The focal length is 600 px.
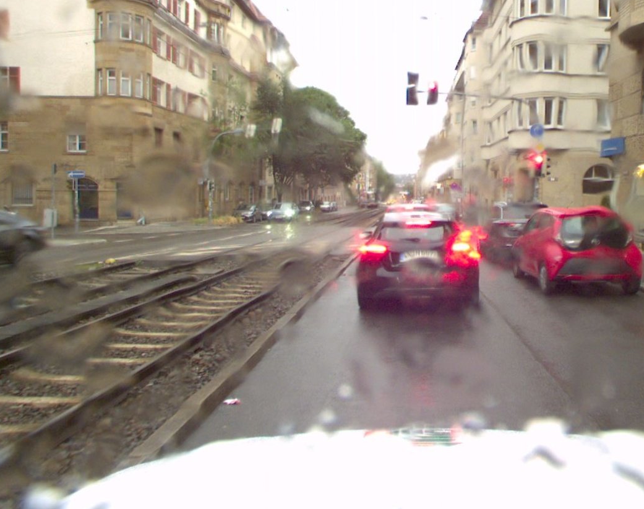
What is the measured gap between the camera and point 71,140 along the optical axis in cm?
3769

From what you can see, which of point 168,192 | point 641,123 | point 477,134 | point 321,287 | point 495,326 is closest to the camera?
point 495,326

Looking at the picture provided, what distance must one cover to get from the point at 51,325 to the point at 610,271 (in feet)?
26.7

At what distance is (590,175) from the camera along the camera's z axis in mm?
37432

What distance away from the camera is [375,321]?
8.42 metres

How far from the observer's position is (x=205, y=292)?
11.4m

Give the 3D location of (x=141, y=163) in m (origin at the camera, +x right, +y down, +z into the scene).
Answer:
(-10.69, -5.60, 38.10)

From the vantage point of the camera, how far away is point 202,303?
1052cm

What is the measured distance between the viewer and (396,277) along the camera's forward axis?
845 centimetres

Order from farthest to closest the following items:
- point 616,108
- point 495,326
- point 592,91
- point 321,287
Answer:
point 592,91 > point 616,108 > point 321,287 > point 495,326

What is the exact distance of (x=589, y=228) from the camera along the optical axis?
10249 millimetres

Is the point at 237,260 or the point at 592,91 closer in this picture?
the point at 237,260

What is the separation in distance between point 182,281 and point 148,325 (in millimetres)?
3730

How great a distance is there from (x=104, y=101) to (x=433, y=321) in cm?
3266

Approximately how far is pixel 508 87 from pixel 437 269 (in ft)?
109

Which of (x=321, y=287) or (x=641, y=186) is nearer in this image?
(x=321, y=287)

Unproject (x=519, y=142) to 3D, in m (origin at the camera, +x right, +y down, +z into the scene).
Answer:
(11.71, -6.51, 33.67)

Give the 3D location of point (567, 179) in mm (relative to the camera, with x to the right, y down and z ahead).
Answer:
(14426, -4297, 33159)

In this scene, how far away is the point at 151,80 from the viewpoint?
37.8 m

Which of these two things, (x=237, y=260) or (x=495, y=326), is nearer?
(x=495, y=326)

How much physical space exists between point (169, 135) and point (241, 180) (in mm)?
17868

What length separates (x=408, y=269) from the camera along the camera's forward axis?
8443 mm

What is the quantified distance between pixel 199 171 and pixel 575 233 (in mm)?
40199
